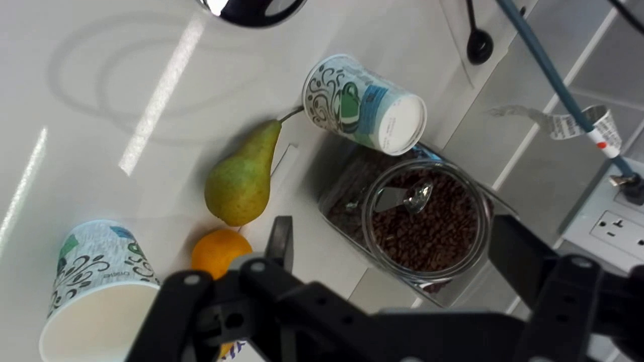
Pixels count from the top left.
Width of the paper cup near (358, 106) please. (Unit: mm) ~66 mm
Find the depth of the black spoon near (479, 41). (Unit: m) ~0.495 m
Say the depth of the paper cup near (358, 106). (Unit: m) ~0.341 m
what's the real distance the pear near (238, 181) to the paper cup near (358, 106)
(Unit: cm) ~13.2 cm
